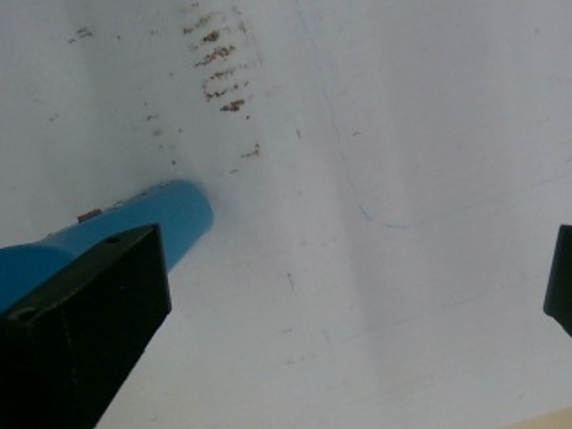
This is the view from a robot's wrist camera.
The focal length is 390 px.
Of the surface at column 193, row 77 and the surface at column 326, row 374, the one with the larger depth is the surface at column 326, row 374.
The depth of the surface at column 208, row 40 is 25.8 cm.
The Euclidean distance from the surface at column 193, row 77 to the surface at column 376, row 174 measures 14.0 cm.
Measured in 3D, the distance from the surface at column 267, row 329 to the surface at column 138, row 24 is 22.9 cm.
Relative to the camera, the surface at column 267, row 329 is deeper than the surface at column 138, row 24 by 4.2 cm.
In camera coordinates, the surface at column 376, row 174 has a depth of 27.2 cm.
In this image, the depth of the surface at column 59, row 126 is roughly 27.2 cm.
